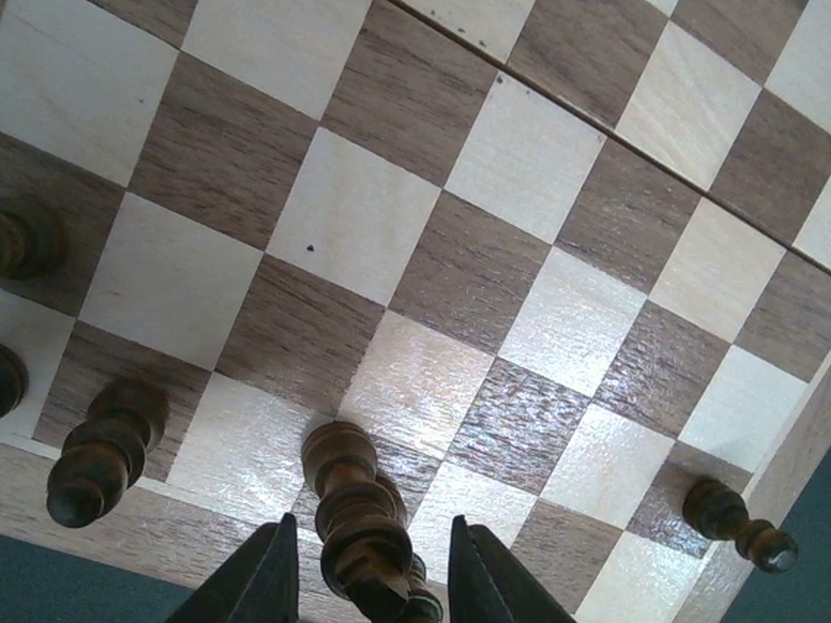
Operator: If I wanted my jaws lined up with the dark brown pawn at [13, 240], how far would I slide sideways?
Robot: 63 mm to the left
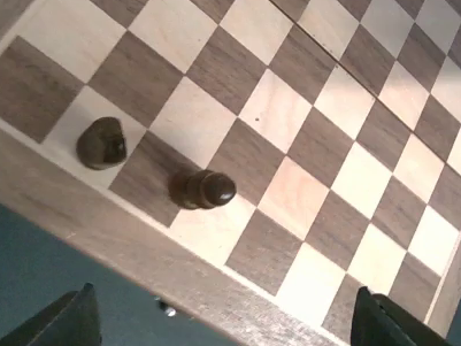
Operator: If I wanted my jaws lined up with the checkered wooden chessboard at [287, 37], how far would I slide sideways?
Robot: 28 mm to the right
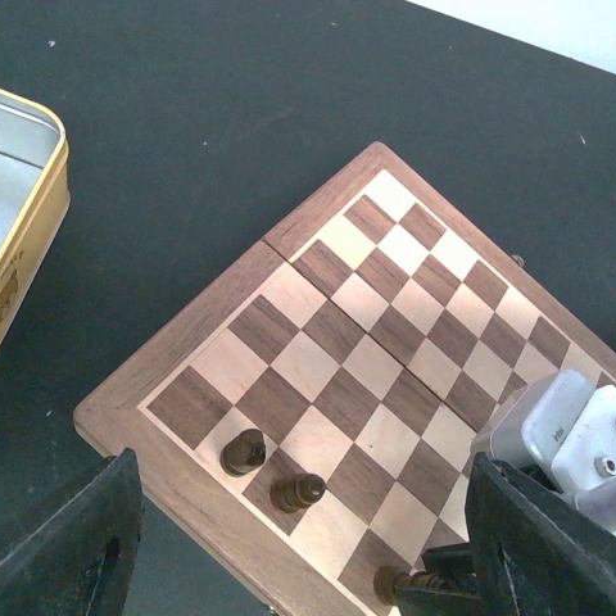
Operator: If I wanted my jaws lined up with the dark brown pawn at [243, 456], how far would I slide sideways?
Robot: 28 mm to the left
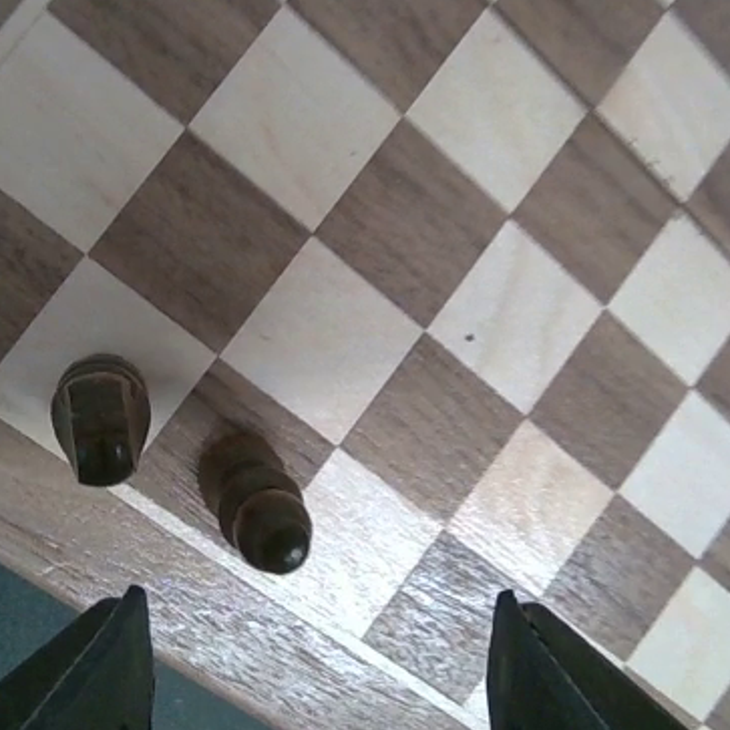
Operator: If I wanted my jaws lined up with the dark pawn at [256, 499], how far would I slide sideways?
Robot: 11 mm to the left
